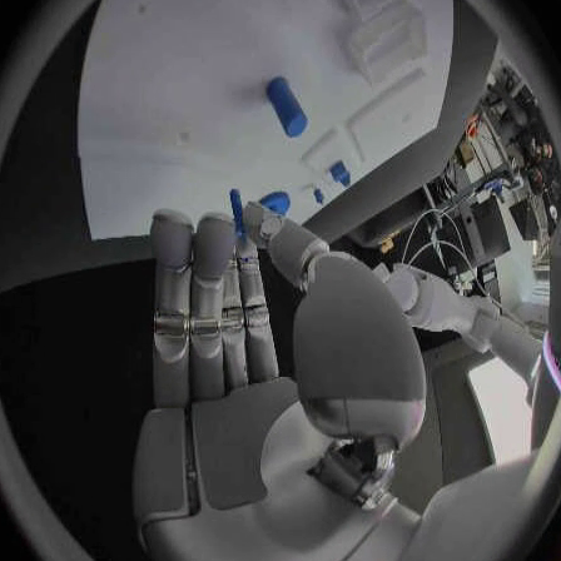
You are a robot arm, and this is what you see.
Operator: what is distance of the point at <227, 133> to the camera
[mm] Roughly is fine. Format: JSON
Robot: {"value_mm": 126}
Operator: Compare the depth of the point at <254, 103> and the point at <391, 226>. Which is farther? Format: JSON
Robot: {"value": "point at <391, 226>"}
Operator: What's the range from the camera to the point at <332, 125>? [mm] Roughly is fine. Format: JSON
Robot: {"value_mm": 159}
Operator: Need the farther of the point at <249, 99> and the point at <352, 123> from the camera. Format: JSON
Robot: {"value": "point at <352, 123>"}
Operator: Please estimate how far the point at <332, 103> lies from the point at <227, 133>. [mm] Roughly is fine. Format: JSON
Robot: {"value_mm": 108}
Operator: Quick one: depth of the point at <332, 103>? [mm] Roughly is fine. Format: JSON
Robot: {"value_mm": 131}
